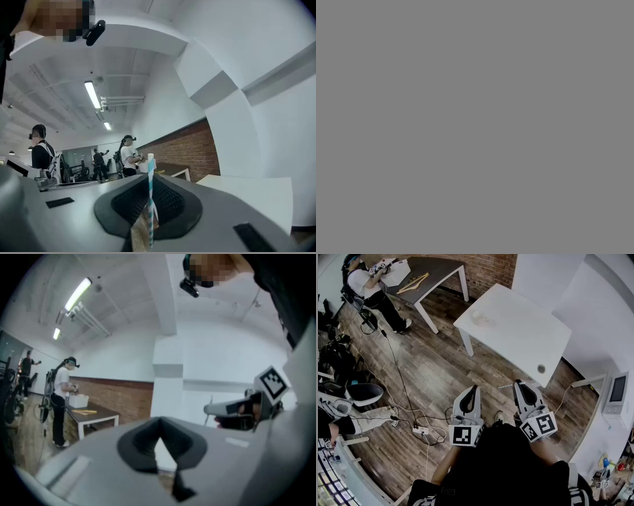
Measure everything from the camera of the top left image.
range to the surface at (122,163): 1.48 m.
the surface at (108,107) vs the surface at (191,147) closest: The surface at (191,147).
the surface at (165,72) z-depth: 1.47 m.
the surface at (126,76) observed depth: 2.21 m.
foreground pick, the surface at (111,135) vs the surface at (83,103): The surface at (83,103).
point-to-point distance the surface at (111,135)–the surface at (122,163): 4.27 m.
